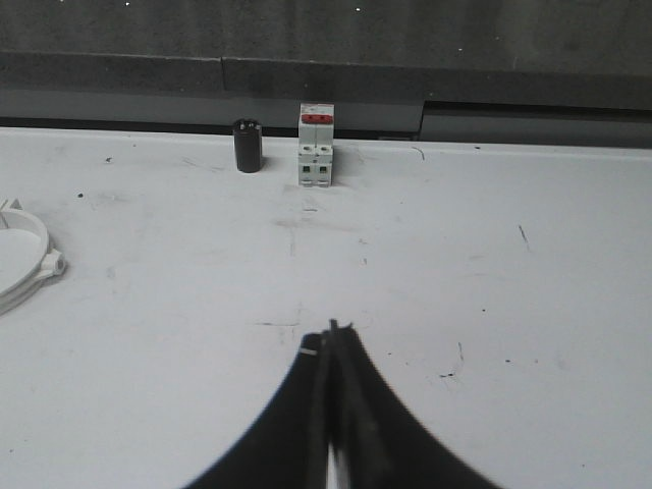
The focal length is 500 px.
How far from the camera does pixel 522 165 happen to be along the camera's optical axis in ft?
1.884

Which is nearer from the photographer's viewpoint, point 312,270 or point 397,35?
point 312,270

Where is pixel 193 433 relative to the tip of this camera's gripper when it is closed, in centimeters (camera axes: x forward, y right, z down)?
(21.7, -8.9, 10.1)

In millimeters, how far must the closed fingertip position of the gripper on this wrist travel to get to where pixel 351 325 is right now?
290

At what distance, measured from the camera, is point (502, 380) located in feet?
1.216

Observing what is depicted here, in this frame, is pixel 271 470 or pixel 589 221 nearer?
pixel 271 470

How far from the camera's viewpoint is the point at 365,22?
61.4 centimetres

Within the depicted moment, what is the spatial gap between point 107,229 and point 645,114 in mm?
599

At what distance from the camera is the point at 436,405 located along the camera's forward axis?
1.161ft

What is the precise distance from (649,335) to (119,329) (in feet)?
1.378

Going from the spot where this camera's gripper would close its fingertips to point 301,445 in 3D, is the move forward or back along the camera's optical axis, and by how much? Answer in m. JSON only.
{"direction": "back", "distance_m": 0.046}

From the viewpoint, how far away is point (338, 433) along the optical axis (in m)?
0.088

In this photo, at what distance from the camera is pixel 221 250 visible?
0.460 m

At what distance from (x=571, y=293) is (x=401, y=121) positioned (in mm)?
273

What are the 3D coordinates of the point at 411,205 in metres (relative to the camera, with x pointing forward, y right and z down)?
(0.515, 0.091, -0.028)

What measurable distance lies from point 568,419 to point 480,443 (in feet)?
0.224

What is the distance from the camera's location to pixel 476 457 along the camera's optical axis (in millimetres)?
329

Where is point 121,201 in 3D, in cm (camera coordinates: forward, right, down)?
(50.4, -20.1, -3.2)

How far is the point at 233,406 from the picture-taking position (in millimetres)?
348

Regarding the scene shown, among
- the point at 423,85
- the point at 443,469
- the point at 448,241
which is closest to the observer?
the point at 443,469

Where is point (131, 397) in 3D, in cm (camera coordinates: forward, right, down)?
(35.1, -13.3, 11.5)

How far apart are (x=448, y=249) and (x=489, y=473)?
20.2 centimetres

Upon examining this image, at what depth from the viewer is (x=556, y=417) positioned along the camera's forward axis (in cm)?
35.1

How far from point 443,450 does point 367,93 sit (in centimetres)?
51.7

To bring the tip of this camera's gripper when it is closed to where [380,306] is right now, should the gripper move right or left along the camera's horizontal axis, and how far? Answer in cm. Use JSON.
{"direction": "right", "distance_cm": 4.5}

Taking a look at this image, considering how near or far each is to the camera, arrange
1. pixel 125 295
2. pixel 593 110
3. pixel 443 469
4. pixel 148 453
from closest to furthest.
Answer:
pixel 443 469
pixel 148 453
pixel 125 295
pixel 593 110

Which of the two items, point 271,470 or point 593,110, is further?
point 593,110
